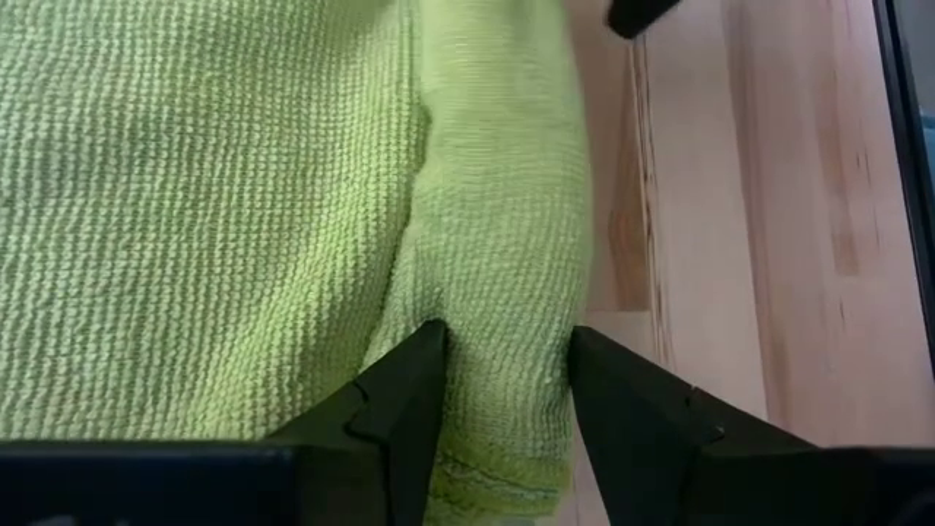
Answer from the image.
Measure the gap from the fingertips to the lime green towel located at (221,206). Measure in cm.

7.5

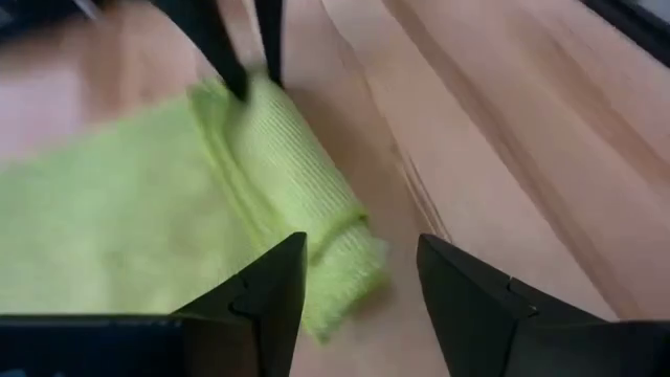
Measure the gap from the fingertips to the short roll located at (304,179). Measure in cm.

4.7

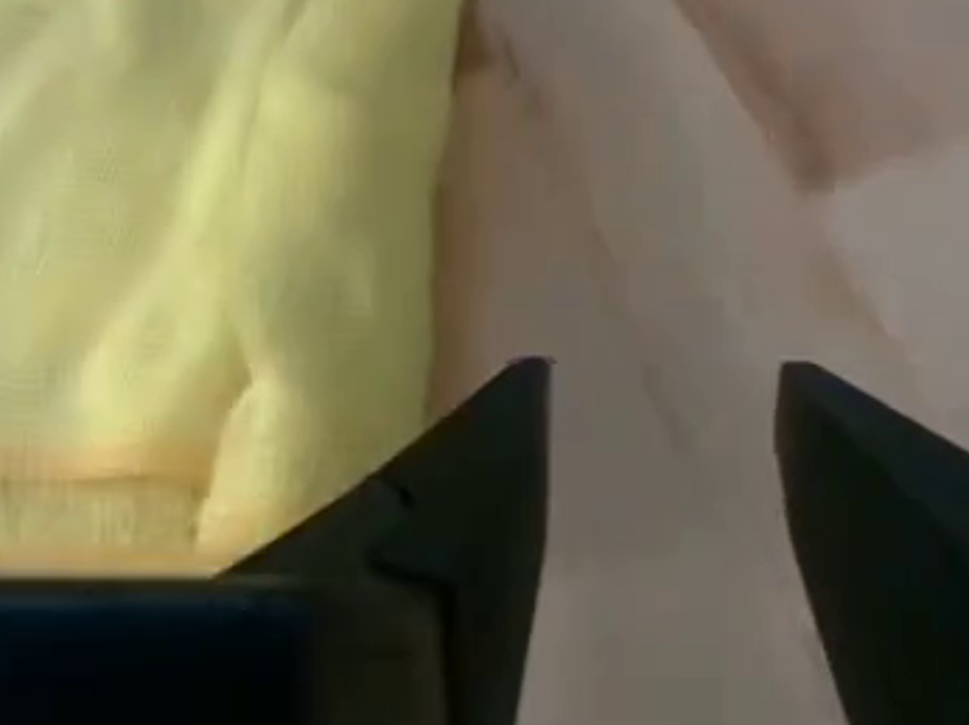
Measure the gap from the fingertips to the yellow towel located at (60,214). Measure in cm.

13.7

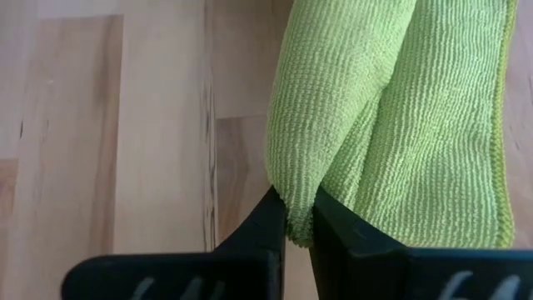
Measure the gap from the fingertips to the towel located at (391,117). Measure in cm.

5.7

